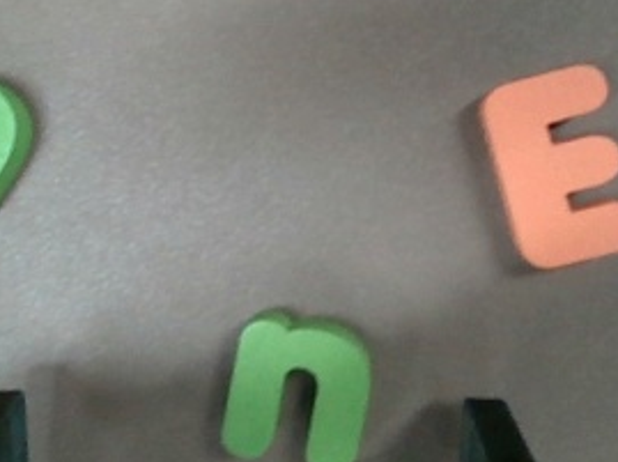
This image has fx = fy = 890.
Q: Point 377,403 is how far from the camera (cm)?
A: 16.2 cm
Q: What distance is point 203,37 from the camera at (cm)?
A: 15.6 cm
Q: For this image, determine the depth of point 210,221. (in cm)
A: 16.0 cm
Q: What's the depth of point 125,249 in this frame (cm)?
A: 16.2 cm
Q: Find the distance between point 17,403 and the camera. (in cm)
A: 15.5 cm
